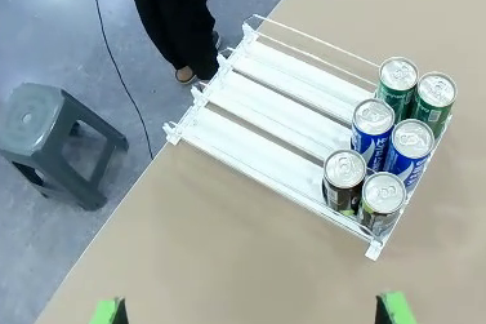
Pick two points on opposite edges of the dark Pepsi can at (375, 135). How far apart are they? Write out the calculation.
True size ≈ 4.8 cm
Opposite edges: (352, 130), (389, 138)
Apparent size = √((389 - 352)² + (138 - 130)²) = 38 px
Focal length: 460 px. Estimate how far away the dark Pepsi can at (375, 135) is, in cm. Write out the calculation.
Depth = focal length × true size / apparent size = 460 × 4.8 / 38 = 58.1 cm
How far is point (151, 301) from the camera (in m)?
0.65
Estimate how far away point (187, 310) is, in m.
0.64
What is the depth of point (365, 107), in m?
0.56
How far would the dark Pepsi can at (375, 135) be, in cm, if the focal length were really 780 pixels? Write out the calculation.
Depth = focal length × true size / apparent size = 780 × 4.8 / 38 = 98.5 cm
